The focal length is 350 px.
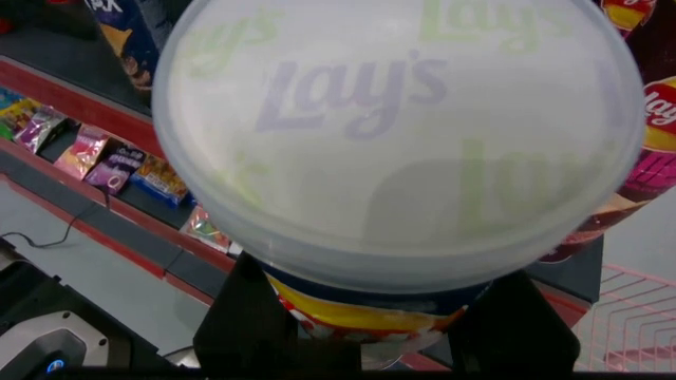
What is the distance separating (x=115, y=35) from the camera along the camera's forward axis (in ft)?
1.043

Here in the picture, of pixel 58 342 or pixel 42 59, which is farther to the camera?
pixel 42 59

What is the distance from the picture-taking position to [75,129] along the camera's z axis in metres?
0.963

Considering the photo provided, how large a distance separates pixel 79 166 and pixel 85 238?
0.555 metres

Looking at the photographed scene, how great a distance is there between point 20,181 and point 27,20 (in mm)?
1159

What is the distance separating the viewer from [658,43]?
164 mm

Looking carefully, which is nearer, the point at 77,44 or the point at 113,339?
the point at 113,339

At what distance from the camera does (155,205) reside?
0.813m

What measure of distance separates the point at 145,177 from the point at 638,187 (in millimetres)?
892

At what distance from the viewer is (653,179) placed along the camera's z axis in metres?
0.187

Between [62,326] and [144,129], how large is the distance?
235 millimetres

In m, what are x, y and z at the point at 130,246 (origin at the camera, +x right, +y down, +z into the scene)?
(-0.708, 0.196, 1.205)

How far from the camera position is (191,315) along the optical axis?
1.136 metres

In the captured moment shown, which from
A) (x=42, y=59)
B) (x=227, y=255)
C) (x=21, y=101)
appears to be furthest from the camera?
(x=21, y=101)

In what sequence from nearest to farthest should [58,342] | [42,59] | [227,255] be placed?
1. [58,342]
2. [42,59]
3. [227,255]

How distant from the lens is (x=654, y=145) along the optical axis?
0.588 feet

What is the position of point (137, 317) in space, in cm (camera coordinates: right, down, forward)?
(-65.0, 42.1, 114.9)

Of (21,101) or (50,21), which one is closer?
(50,21)

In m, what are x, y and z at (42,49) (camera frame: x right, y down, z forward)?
(-0.410, -0.199, 0.489)

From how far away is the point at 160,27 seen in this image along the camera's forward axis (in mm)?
309

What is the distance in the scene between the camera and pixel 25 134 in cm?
94.1

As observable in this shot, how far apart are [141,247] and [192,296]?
10.15 inches

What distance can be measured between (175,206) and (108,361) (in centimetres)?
47.5
